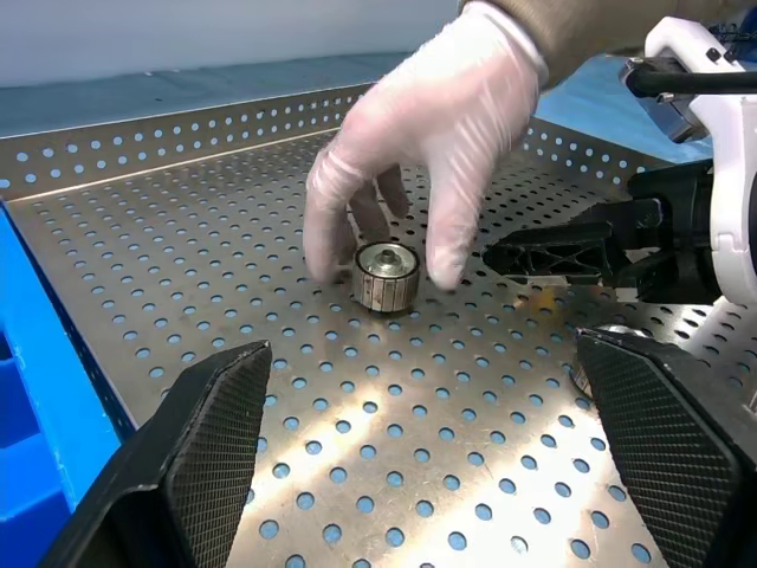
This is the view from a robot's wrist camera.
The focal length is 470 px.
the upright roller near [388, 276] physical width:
3.4 centimetres
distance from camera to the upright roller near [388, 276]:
23.2 centimetres
